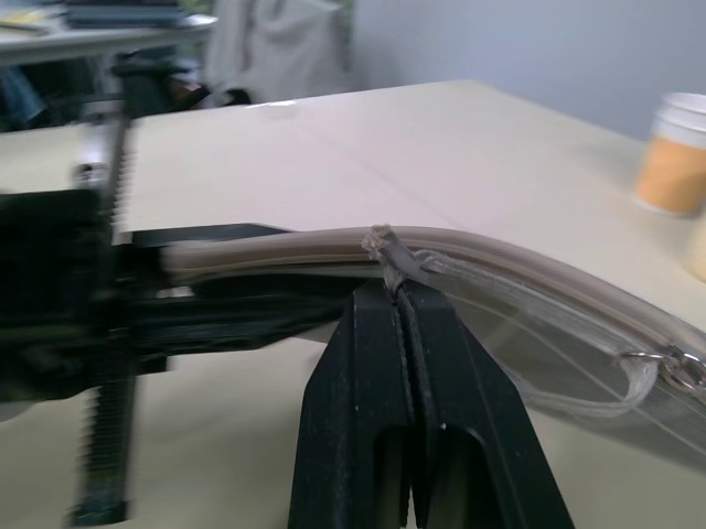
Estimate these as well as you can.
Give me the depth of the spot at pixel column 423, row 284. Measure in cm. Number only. 8.6
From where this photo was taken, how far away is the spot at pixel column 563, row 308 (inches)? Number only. 3.5
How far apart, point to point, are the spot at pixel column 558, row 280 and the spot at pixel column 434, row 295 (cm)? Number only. 2.9
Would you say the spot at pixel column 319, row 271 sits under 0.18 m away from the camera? Yes
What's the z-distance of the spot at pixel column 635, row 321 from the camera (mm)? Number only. 85
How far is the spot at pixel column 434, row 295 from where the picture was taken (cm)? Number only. 8.1
